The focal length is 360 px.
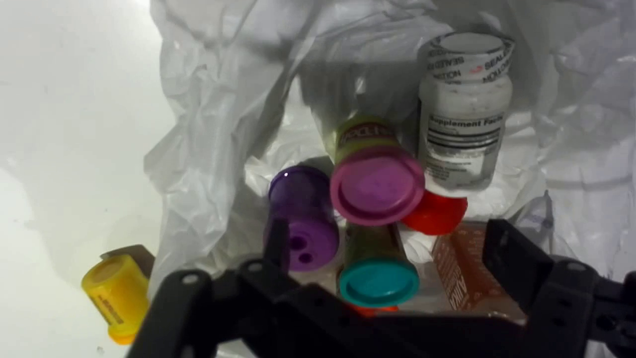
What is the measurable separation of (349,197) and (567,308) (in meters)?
0.121

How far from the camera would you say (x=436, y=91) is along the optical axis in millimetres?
183

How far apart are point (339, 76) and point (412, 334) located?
0.156m

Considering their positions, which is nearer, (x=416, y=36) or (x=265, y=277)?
(x=265, y=277)

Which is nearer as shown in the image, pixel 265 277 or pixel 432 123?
pixel 265 277

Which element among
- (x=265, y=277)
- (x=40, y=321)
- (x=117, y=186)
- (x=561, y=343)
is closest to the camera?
(x=561, y=343)

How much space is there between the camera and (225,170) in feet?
0.544

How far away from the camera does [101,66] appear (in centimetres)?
20.2

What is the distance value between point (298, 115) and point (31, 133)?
0.164 meters

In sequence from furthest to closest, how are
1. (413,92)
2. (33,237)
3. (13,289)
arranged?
(13,289) > (33,237) > (413,92)

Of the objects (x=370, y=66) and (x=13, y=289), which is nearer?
(x=370, y=66)

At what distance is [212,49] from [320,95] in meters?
0.080

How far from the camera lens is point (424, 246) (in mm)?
297

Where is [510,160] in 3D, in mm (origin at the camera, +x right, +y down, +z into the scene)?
(128, -14, 246)

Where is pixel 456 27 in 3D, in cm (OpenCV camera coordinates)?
(7.3, -8.2, 19.4)

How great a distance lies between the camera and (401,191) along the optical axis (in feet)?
0.647

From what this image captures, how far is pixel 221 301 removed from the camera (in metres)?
0.109

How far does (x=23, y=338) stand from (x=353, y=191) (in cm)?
37.7

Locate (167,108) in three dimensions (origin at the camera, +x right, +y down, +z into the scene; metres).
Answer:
(-0.092, -0.044, 0.220)

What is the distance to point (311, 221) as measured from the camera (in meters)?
0.204

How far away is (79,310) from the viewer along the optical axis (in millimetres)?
335

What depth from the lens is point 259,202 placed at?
0.261 meters

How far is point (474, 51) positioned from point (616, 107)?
0.073 metres
